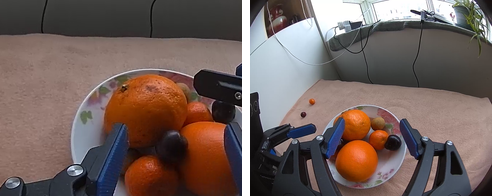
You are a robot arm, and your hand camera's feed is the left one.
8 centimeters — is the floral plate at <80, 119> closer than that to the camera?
No.
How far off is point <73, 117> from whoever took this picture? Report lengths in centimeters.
23.3 centimeters.
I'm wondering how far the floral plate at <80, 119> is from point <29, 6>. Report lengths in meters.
0.328 meters.
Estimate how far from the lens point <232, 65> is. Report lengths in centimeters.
33.2 centimeters.
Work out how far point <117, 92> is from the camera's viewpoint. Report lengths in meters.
0.193 meters.
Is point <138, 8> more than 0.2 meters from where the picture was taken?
Yes.
